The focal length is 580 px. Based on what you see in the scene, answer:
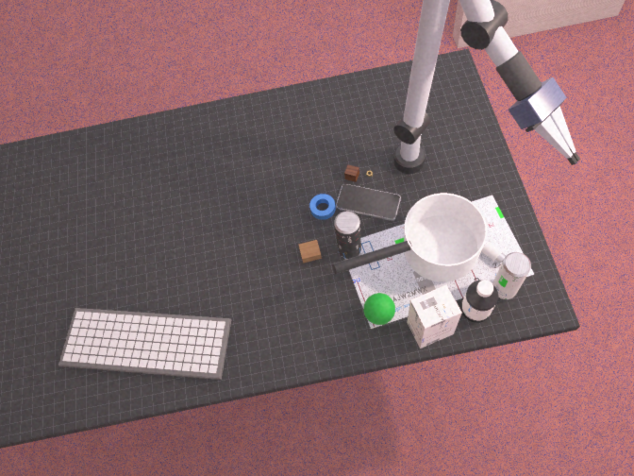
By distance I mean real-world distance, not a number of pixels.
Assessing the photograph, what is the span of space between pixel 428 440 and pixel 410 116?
98.3 centimetres

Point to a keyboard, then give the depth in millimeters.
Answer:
(146,343), 1253 millimeters

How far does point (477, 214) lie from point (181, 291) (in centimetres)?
67.4

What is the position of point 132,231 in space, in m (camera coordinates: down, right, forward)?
(-0.015, -0.441, 1.398)

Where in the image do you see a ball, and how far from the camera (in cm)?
(379, 309), 118.7 cm

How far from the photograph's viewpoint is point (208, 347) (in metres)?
1.236

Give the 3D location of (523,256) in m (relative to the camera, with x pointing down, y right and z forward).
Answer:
(0.036, 0.401, 1.134)

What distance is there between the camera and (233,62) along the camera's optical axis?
95.54 inches

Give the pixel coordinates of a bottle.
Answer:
(479,300)

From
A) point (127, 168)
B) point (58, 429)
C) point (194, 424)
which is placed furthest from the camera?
point (194, 424)

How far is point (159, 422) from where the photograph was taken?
1.803 meters

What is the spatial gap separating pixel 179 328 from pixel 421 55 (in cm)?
74.3

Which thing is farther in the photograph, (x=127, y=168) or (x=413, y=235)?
(x=127, y=168)

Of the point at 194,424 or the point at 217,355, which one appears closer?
the point at 217,355

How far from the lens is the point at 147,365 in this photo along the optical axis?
1235 millimetres

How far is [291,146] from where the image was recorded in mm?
1464

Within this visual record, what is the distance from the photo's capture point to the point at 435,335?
1165mm

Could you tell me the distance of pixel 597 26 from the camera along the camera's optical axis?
232.9cm

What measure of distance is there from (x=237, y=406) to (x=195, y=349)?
24.92 inches

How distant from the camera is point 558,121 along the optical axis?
102.0 cm
